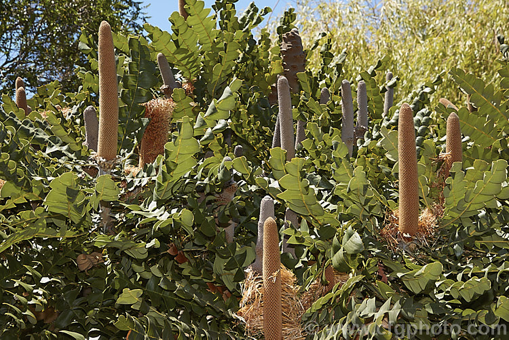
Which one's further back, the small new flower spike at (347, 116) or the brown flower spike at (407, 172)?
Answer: the small new flower spike
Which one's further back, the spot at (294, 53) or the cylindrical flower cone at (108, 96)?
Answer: the spot at (294, 53)
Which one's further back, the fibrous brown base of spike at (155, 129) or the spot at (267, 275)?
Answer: the fibrous brown base of spike at (155, 129)
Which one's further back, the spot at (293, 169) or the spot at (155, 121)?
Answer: the spot at (155, 121)
